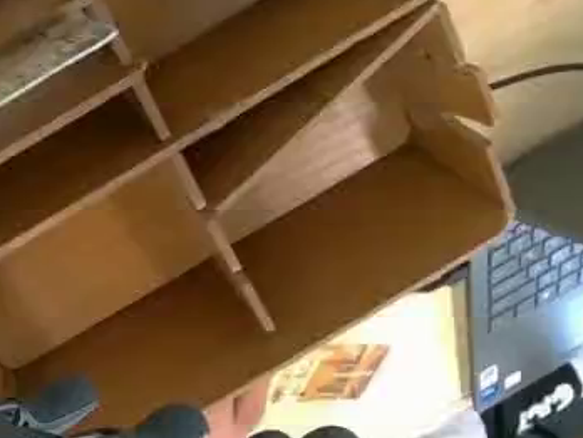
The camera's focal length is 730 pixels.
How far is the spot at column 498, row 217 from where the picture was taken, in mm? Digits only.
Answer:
277
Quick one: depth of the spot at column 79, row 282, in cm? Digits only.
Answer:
27.3
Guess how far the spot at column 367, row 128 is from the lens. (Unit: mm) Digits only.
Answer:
302
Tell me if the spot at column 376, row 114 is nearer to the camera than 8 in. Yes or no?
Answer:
no
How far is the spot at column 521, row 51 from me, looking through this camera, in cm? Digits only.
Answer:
43.0
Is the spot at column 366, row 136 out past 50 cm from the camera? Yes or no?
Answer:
no
